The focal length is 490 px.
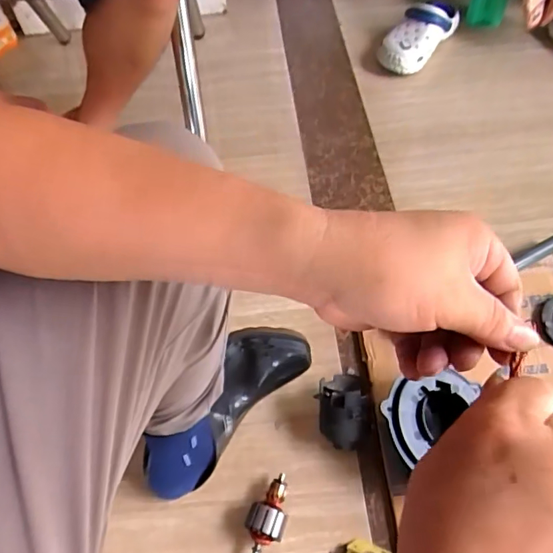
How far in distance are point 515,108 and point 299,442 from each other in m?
0.885

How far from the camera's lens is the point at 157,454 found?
0.605 meters

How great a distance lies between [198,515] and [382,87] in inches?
39.13

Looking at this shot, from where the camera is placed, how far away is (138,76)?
2.750 feet

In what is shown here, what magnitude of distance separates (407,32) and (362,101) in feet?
0.719

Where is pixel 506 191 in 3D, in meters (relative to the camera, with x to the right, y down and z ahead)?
(0.451, -0.166, 0.973)

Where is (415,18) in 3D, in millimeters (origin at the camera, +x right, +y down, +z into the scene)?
(336, -625, 1205)

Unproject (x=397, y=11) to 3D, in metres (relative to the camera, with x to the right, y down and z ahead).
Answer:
(0.335, -0.731, 1.374)

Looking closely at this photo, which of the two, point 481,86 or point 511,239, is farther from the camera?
point 481,86

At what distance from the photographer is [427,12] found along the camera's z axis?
3.912 ft

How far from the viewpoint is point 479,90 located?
1.157m

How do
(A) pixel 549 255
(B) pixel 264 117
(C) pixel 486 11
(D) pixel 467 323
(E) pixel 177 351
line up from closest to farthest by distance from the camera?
(D) pixel 467 323, (E) pixel 177 351, (A) pixel 549 255, (B) pixel 264 117, (C) pixel 486 11

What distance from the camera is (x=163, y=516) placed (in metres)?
0.655

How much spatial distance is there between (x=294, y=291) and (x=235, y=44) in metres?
1.225

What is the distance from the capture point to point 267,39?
1.305 metres

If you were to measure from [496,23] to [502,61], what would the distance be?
0.697 feet

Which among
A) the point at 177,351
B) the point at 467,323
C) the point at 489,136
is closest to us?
the point at 467,323

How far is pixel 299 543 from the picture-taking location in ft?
2.053

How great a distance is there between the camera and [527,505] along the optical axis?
18.5 cm

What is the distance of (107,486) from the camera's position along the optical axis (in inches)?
13.59

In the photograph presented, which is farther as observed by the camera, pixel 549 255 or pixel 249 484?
pixel 549 255

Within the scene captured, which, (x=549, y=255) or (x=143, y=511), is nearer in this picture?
(x=143, y=511)

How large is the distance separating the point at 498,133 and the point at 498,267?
0.941 meters
